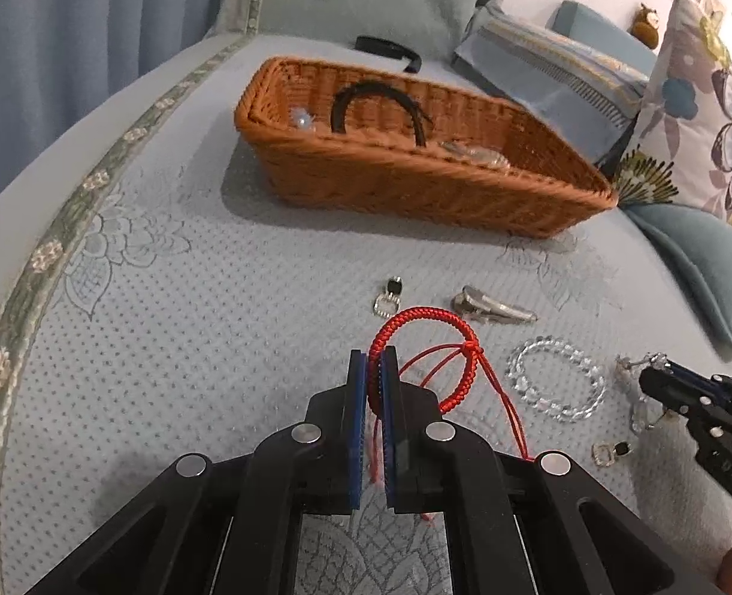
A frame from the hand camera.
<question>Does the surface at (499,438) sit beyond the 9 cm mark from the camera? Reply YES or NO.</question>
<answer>YES</answer>
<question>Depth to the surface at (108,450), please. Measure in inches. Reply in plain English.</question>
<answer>The estimated depth of the surface at (108,450) from the camera is 4.4 in.</answer>
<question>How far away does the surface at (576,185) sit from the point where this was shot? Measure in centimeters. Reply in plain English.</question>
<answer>The z-distance from the camera to the surface at (576,185) is 27.7 cm.</answer>
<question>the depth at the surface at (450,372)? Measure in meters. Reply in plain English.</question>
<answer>The depth of the surface at (450,372) is 0.174 m.</answer>
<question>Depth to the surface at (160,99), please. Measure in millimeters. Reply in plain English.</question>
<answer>From where the picture was taken, the surface at (160,99) is about 335 mm away.</answer>
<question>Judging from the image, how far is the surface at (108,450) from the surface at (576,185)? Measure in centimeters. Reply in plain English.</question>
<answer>The direct distance between the surface at (108,450) and the surface at (576,185) works out to 36.9 cm.</answer>
